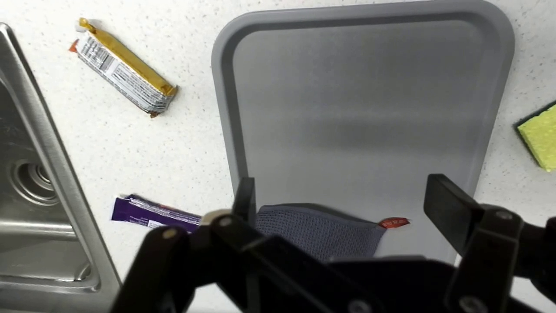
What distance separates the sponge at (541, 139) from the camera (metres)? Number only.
0.347
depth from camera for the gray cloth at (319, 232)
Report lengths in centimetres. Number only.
42.0
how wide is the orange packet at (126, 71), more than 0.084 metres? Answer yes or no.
no
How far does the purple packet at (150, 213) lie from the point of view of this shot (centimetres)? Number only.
46.2
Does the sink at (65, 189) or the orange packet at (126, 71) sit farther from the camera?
sink
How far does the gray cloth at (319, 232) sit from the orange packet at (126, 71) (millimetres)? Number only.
303
